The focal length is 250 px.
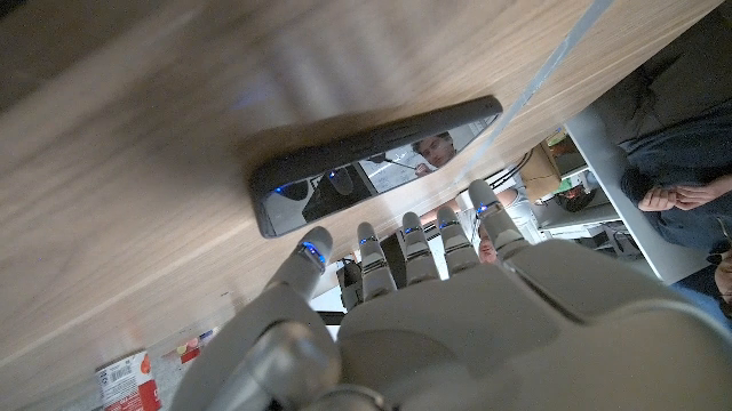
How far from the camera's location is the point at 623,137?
32.29 inches

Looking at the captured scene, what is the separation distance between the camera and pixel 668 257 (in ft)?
2.862

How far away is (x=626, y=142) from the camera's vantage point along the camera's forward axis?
824 mm

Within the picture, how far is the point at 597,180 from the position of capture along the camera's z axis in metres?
1.029

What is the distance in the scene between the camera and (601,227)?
106.3cm

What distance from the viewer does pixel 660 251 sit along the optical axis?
874 millimetres

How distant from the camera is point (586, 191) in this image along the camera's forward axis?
3.541 ft

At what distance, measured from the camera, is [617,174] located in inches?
36.05
